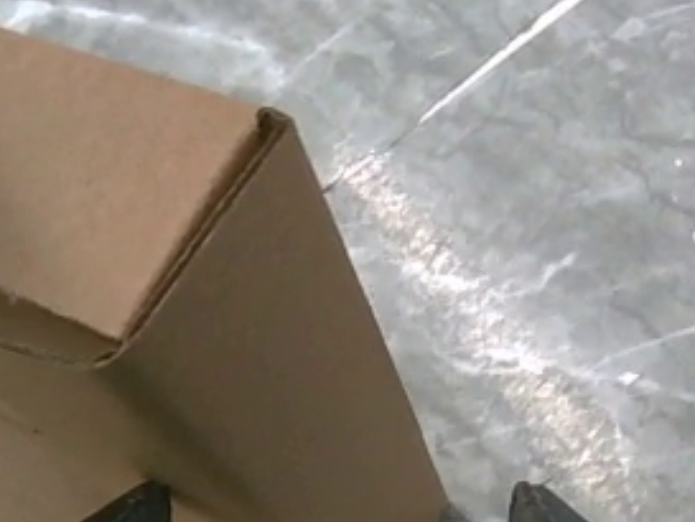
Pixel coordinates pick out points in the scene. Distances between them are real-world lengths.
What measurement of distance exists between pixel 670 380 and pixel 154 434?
125mm

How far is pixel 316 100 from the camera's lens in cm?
26.6

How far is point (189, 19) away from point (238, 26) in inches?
0.62

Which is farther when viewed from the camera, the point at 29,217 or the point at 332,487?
the point at 332,487

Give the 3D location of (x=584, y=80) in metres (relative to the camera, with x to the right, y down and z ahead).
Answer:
(0.057, -0.043, 0.245)

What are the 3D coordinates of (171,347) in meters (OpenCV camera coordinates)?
(-0.019, 0.010, 0.109)

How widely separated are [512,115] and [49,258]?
0.161m

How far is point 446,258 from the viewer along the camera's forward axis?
23.7cm

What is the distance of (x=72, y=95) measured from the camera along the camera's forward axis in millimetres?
116

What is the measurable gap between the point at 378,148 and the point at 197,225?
152 millimetres

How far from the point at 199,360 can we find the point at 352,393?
0.043 meters

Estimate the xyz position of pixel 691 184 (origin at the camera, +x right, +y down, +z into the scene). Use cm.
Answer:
(7.7, -1.7, 22.7)

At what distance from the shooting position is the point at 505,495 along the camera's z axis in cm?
21.2

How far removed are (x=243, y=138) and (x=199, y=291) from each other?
0.055ft

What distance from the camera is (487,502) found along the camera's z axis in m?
0.212

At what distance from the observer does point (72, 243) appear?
0.107m

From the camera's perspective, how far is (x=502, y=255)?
0.765ft

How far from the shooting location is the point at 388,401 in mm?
165

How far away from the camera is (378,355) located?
0.154m
